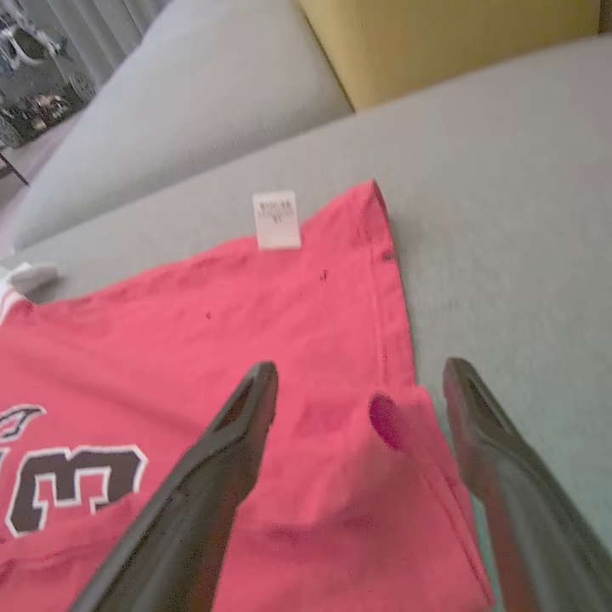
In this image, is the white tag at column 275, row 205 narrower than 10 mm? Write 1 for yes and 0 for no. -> 0
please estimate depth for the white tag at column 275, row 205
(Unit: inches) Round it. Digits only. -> 10
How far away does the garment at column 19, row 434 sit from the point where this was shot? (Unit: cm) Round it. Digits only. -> 23
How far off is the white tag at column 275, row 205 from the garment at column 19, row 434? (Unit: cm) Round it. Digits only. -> 20
